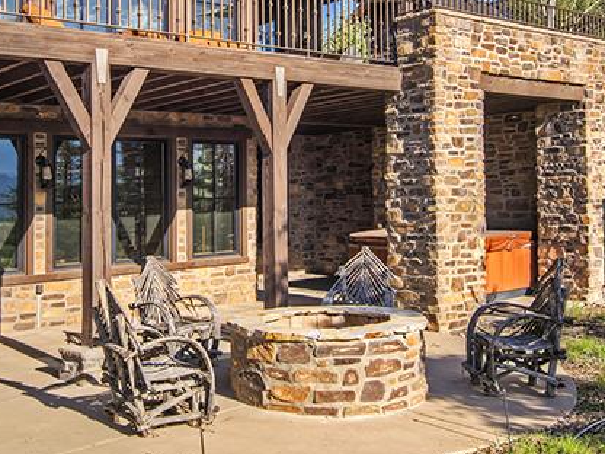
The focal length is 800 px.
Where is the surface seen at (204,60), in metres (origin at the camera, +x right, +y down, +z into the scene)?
(-1.10, -1.86, 8.67)

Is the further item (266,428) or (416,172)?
(416,172)

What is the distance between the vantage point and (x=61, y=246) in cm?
1037

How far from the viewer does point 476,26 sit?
1105 cm

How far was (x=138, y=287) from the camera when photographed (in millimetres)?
8373

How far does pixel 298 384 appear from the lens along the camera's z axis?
21.8 feet

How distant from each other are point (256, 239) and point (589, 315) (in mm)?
4886

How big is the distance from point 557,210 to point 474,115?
304cm

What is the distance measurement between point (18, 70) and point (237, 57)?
249 cm

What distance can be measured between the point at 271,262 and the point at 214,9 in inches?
150

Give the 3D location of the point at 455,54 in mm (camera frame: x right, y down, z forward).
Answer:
(2008, -2320, 10755)

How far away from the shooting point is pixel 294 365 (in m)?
6.63

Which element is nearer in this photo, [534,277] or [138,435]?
[138,435]

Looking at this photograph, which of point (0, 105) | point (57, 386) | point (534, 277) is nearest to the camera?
point (57, 386)

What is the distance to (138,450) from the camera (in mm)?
5703

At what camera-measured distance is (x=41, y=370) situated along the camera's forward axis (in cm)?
800

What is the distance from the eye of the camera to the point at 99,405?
6771 mm

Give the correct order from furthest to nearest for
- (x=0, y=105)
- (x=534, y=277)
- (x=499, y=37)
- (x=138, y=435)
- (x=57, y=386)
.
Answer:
(x=534, y=277), (x=499, y=37), (x=0, y=105), (x=57, y=386), (x=138, y=435)

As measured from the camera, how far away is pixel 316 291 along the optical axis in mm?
13181

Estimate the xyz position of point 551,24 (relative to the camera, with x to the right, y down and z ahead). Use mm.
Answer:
(4195, -3500, 13930)

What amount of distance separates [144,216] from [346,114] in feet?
12.6

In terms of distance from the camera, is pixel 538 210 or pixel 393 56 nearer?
pixel 393 56

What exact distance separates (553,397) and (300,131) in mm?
8416
